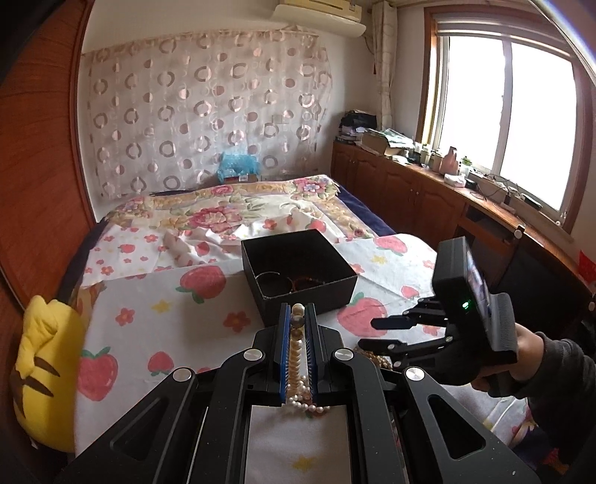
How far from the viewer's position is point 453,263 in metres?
0.147

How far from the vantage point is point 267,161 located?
2026 mm

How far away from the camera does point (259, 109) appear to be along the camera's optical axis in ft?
5.652

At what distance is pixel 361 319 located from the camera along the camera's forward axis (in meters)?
0.302

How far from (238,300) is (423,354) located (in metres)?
0.247

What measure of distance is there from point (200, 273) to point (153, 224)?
848 millimetres

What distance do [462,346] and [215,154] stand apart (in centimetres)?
212.3

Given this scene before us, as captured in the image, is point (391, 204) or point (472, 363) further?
point (391, 204)

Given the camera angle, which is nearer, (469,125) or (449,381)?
(449,381)

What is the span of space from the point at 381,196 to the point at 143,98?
7.099 feet

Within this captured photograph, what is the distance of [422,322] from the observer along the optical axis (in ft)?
0.756

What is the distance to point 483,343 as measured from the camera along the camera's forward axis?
128mm

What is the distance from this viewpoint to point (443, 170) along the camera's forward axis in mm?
1366

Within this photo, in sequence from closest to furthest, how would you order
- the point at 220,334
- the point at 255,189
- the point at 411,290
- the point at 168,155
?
the point at 220,334 < the point at 411,290 < the point at 255,189 < the point at 168,155

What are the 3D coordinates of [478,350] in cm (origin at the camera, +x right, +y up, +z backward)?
(15.0, -8.1, -13.2)

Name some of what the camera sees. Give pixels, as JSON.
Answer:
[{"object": "thin bangle", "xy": [273, 277]}, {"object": "reddish bead bracelet", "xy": [309, 283]}]

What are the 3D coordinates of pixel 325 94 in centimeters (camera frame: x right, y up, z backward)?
(27.1, 152.7, -180.3)

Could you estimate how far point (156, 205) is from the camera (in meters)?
1.114
